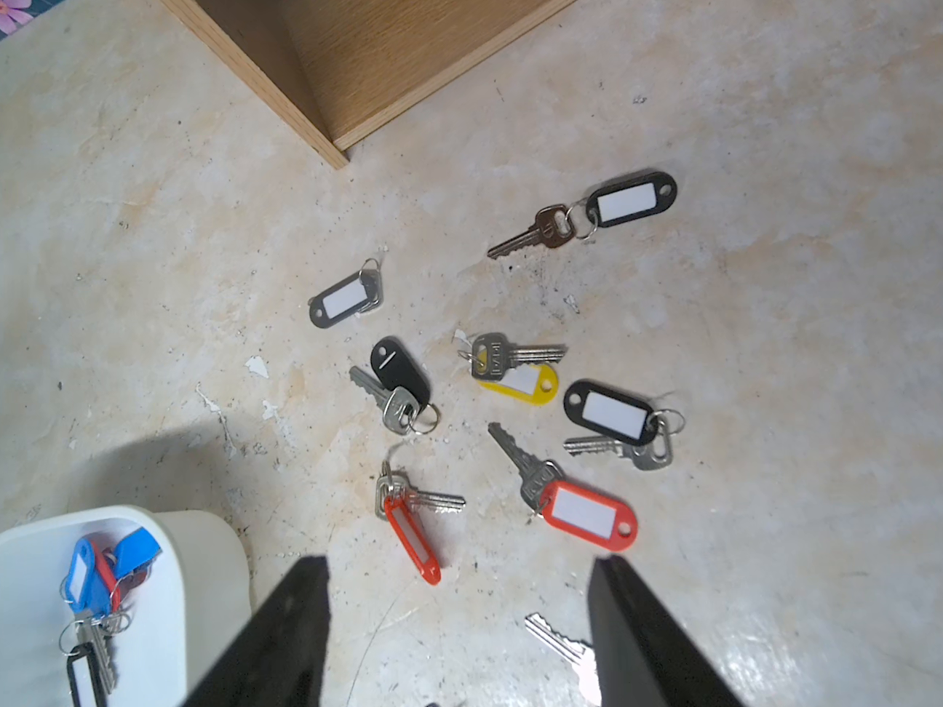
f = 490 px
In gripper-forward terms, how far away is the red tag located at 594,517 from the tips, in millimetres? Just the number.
116
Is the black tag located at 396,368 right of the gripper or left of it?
left
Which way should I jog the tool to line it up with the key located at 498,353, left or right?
right
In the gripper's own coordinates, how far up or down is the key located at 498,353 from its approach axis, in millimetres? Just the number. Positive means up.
-61
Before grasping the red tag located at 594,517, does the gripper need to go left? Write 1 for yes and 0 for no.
0
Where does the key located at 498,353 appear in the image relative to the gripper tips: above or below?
above
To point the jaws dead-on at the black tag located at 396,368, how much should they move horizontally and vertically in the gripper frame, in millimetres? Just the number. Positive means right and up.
-31, -76
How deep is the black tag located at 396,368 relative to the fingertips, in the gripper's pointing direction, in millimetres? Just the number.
187
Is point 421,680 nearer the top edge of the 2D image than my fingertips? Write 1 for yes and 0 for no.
0
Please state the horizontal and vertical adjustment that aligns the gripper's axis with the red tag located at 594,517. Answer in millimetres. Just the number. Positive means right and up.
75, -113
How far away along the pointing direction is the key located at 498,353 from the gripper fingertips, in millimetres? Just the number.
178
